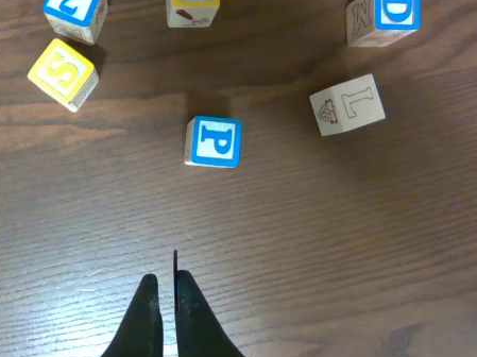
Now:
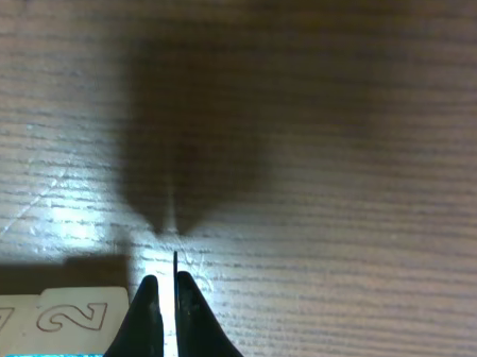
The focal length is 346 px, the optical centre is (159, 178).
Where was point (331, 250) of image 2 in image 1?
[57, 270]
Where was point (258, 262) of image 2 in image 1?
[26, 286]
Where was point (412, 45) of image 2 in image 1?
[52, 178]
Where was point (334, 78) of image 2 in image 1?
[27, 198]
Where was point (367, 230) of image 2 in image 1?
[69, 256]
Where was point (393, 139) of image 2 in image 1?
[61, 215]
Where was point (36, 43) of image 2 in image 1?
out of view
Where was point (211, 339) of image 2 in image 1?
on the gripper
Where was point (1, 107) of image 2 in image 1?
out of view
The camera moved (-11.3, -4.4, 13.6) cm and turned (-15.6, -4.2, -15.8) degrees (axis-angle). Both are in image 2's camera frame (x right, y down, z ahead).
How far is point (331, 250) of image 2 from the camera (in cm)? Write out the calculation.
In image 1: (57, 270)
Lens distortion: small
Without the rotation = (57, 270) rotated by (15.6, 4.2, 15.8) degrees = (78, 148)
Disparity in x = 78 − 331 = -253 px
Pixels from centre = 78 − 159 = -81 px
Depth = (focal length × move right − pixels from centre × move ahead) / disparity = (346 × (-11.3) − (-81) × 13.6) / (-253) = (-3909.8 − (-1101.6)) / (-253) = -2808.2 / (-253) = 11.1 cm
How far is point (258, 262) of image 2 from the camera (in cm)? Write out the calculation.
In image 1: (26, 286)
Lens distortion: small
Without the rotation = (26, 286) rotated by (15.6, 4.2, 15.8) degrees = (48, 154)
Disparity in x = 48 − 258 = -210 px
Pixels from centre = 48 − 159 = -111 px
Depth = (focal length × move right − pixels from centre × move ahead) / disparity = (346 × (-11.3) − (-111) × 13.6) / (-210) = (-3909.8 − (-1509.6)) / (-210) = -2400.2 / (-210) = 11.4 cm
